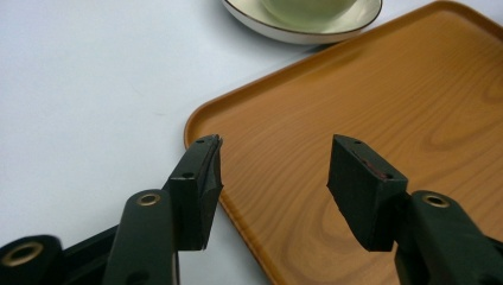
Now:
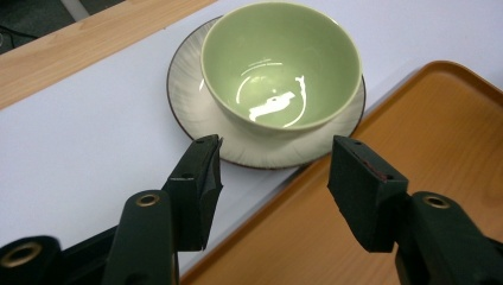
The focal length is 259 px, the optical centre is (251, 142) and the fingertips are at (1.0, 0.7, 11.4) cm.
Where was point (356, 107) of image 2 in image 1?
[374, 4]
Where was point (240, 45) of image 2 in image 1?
out of view
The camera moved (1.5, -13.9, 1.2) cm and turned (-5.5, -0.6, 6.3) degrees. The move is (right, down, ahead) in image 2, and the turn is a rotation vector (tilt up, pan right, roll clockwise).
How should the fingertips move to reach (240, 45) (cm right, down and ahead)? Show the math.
Match in image 1: out of view, so can't triangulate
Depth by eye ≈ 23.8 cm
Right of the camera = (x − centre x) × depth ÷ focal length = (240 − 251) × 23.8 ÷ 259 = -1.0 cm
Down from the camera = (y − centre y) × depth ÷ focal length = (45 − 142) × 23.8 ÷ 259 = -8.9 cm
From the fingertips = (right, down, depth) − fingertips = (-1.0, -8.9, 23.8) − (1.0, 0.7, 11.4) = (-2.0, -9.6, 12.4) cm
Between the fingers? no
